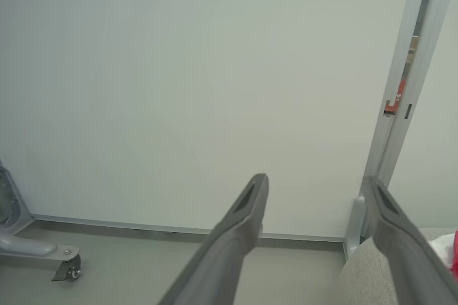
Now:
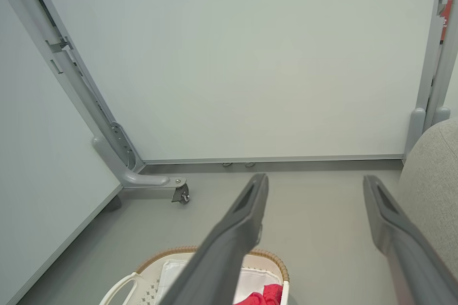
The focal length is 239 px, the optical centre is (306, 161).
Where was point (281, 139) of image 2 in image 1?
[211, 210]
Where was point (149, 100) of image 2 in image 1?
[50, 147]
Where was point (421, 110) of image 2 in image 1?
[364, 198]
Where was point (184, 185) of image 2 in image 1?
[75, 258]
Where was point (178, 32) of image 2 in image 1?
[99, 80]
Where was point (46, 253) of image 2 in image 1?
out of view
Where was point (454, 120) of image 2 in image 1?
hidden
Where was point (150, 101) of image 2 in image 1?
[51, 148]
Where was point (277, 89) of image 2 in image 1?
[212, 158]
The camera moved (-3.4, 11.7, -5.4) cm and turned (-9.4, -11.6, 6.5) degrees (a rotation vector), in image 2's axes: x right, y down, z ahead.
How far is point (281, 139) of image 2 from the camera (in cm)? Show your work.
Same point in image 1: (211, 210)
Lens distortion: small
With the camera's turn undone = (211, 210) rotated by (9.4, 11.6, -6.5) degrees = (268, 176)
Disparity in y = 176 − 139 = 37 px
Pixels from centre = 176 − 161 = 15 px
Depth = (focal length × move down − pixels from centre × move ahead) / disparity = (239 × 11.7 − 15 × (-5.4)) / 37 = (2796.3 − (-81)) / 37 = 2877.3 / 37 = 77.8 cm
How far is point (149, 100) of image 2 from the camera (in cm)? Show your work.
Same point in image 1: (50, 147)
Lens distortion: too large to triangulate
Depth ≈ 73.8 cm
